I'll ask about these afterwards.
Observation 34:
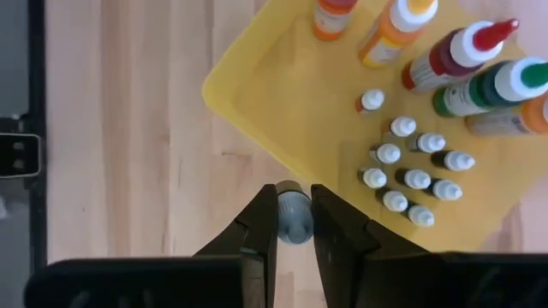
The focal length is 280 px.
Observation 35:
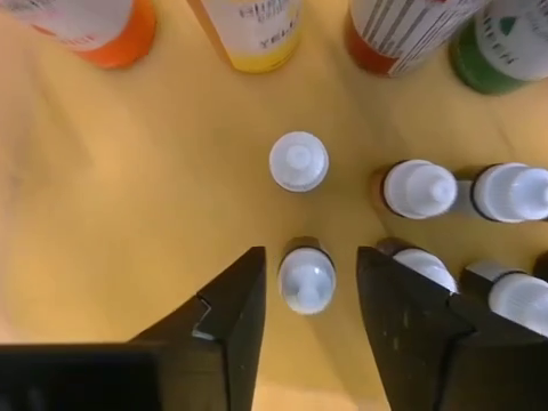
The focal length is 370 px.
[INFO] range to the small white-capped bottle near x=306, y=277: 4.1 inches
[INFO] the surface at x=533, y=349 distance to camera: 1.8 inches
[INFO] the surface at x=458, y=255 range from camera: 5.6 inches
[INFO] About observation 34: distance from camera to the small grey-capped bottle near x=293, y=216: 3.8 inches
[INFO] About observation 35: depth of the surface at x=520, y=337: 2.3 inches
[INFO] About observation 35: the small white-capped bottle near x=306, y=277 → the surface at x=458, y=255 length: 2.8 inches
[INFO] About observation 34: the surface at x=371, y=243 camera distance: 2.5 inches
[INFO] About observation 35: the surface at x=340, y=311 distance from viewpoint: 5.7 inches
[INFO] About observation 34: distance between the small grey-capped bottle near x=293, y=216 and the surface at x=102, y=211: 11.2 inches
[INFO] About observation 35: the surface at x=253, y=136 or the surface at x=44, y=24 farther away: The surface at x=253, y=136
